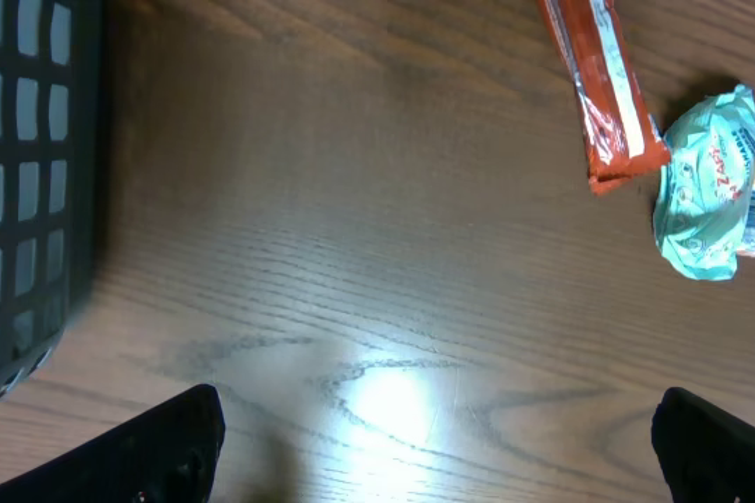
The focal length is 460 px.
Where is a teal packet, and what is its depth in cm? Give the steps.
Pixel: (713, 134)
Edge pixels: (691, 277), (720, 96)
Size in the image = sqrt((720 - 691)^2 + (277 - 96)^2) = 183 px
Real size: about 11.3 cm
Depth = focal length * real size / size in the image = 460 * 11.3 / 183 = 28.4 cm
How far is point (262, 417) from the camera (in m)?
0.324
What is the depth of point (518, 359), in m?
0.328
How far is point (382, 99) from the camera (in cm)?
28.2
